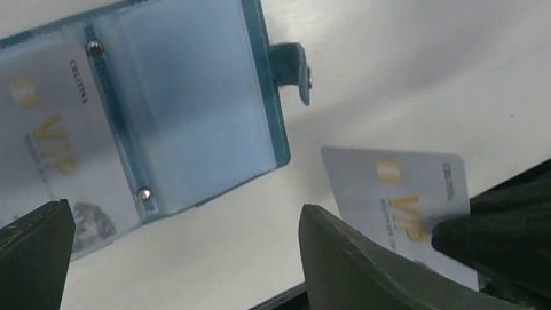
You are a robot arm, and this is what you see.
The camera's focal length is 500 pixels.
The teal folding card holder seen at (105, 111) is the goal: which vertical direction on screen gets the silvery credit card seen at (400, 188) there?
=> up
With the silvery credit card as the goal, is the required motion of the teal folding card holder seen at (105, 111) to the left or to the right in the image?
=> right
